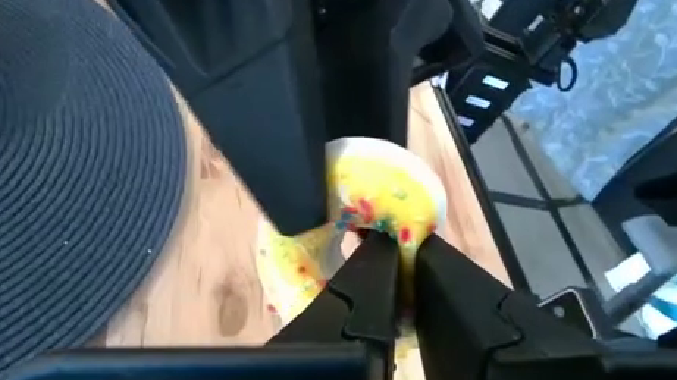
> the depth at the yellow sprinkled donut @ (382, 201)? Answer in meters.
0.101 m
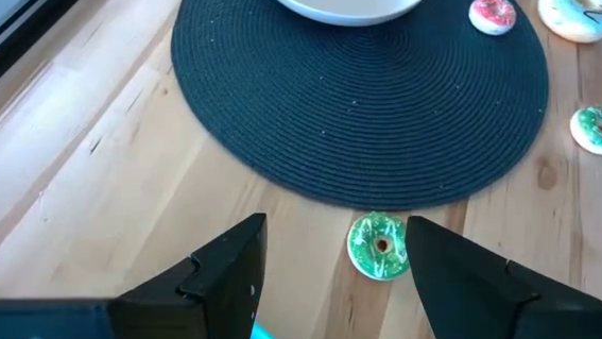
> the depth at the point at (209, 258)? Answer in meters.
0.073 m
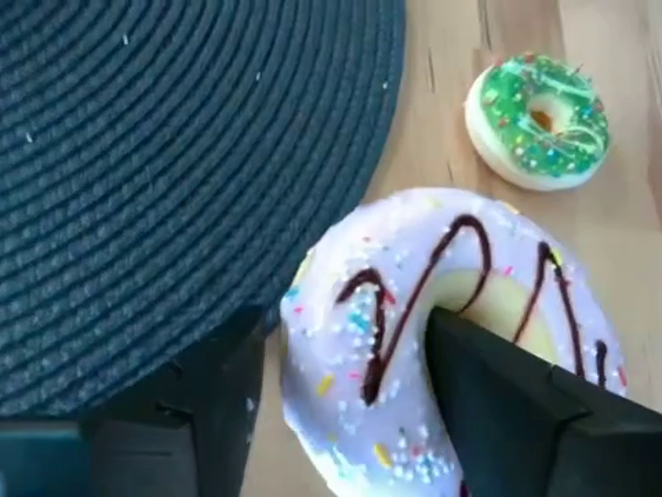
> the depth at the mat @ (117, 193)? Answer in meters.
0.113 m
